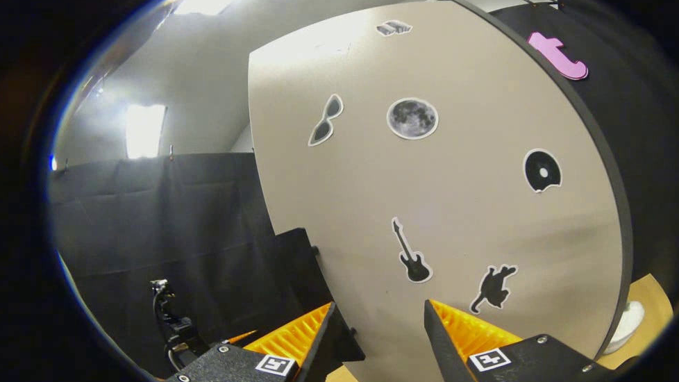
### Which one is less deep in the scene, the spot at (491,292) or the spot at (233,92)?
The spot at (491,292).

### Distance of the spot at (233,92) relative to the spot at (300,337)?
2.01 metres.

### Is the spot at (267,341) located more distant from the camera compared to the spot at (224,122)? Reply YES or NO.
NO.

